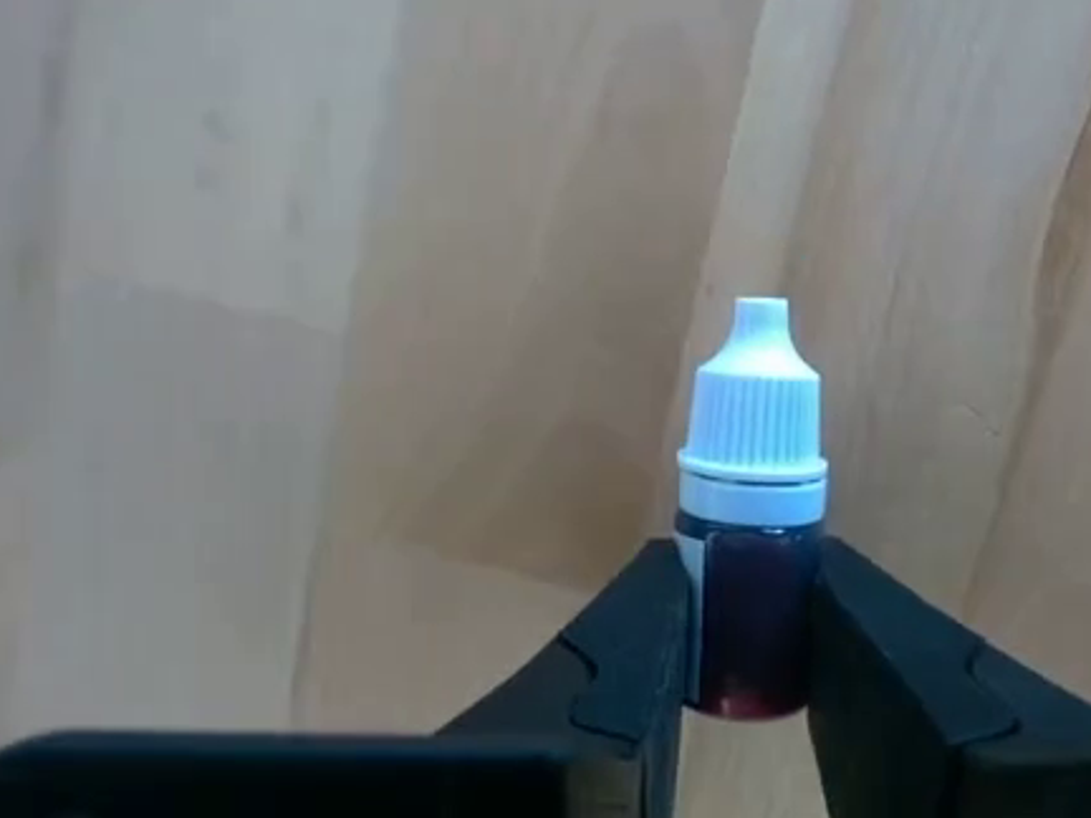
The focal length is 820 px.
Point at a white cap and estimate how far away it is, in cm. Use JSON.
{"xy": [753, 460], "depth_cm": 9.7}
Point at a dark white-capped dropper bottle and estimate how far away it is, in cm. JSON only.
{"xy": [748, 528], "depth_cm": 9.6}
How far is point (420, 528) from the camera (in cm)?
12.1
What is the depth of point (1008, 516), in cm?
11.1
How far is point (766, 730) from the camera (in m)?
0.119
